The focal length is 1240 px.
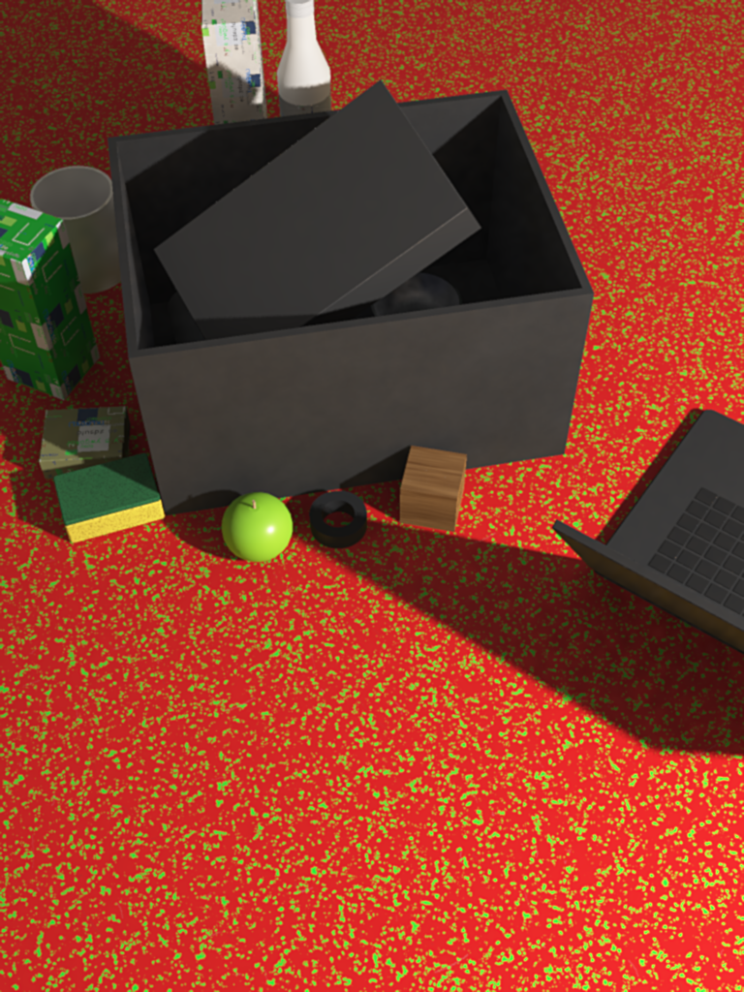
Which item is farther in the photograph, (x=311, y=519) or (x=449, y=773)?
(x=311, y=519)

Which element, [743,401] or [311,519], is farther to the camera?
[743,401]

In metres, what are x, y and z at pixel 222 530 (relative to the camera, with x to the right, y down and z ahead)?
(-0.139, 0.032, 1.145)

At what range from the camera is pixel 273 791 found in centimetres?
102.6

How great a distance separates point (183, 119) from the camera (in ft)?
5.180

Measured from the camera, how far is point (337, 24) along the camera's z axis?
1.706m

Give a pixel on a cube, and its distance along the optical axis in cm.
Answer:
(432, 488), 114.9 cm

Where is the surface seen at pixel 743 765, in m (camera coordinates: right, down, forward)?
(0.311, 0.226, 1.037)

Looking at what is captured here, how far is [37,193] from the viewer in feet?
4.398

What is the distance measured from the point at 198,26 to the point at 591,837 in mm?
1234

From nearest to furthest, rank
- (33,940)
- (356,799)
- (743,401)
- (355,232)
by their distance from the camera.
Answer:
1. (33,940)
2. (356,799)
3. (355,232)
4. (743,401)

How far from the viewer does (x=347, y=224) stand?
3.581 ft

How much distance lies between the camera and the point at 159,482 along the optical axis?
45.58 inches

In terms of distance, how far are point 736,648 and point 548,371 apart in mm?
300

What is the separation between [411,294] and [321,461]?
0.284 m

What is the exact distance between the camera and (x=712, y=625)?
0.997 m

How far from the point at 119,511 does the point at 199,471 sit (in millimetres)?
85

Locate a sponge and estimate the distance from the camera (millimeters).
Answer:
[108, 497], 1170 millimeters

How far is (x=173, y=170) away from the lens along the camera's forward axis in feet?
4.061
